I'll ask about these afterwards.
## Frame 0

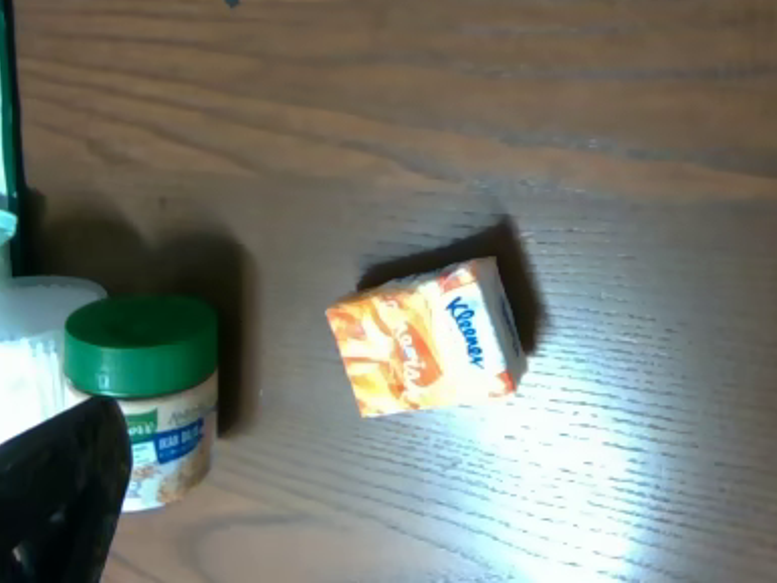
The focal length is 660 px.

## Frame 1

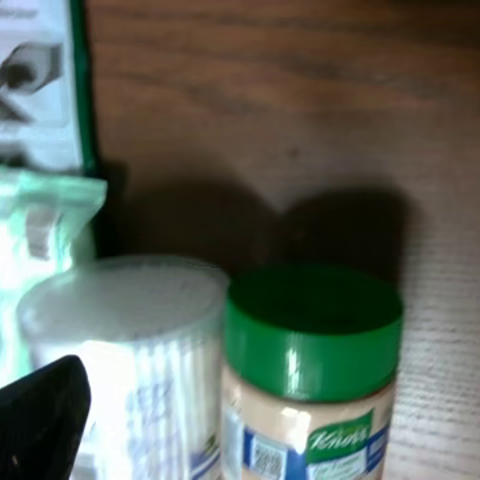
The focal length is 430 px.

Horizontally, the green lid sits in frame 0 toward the left.
